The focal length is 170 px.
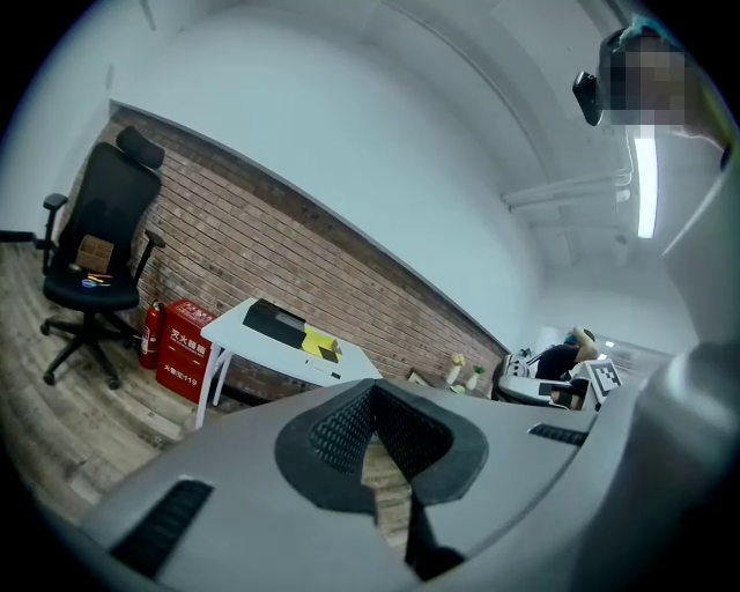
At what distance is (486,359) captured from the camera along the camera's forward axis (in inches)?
79.58

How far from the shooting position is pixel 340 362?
78.9cm

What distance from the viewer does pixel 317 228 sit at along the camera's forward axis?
1026mm

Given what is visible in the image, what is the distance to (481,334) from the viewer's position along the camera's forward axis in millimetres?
1871

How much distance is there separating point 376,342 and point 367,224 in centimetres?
84.5

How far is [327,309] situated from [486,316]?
5.108 feet

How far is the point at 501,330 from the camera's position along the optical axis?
70.74 inches

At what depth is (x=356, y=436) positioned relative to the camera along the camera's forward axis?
8.0cm

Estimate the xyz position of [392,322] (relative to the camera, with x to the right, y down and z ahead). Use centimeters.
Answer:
(16.4, 20.9, 133.6)

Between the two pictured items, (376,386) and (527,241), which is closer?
(376,386)

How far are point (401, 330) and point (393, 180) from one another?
1.10m

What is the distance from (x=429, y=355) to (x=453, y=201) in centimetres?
137.2

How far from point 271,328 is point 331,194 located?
770mm

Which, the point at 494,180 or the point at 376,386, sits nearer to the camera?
the point at 376,386

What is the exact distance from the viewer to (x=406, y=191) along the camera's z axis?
107.0 centimetres

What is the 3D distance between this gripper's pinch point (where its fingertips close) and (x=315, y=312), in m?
1.06

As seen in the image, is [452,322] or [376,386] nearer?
[376,386]

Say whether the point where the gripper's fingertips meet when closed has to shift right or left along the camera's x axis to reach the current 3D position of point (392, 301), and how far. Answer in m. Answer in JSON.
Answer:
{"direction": "right", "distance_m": 0.152}

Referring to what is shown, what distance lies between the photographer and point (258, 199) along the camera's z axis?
858 millimetres

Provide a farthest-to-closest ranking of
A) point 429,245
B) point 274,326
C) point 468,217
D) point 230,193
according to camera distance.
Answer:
1. point 468,217
2. point 429,245
3. point 230,193
4. point 274,326

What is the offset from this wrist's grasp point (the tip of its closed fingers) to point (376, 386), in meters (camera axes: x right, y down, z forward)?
(-0.005, 0.001, -0.013)

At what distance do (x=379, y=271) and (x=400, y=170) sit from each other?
0.72 meters

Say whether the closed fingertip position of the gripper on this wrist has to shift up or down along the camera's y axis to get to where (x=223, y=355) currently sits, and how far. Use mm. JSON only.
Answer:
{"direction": "down", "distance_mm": 237}

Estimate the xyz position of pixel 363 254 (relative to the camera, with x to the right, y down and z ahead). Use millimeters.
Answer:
(-52, -274, 1170)

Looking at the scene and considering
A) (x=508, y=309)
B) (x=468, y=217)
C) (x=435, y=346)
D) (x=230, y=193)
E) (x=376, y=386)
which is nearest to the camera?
(x=376, y=386)

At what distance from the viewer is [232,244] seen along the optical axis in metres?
0.84

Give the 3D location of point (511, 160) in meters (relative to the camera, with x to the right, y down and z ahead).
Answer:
(1.706, -1.646, 1.457)
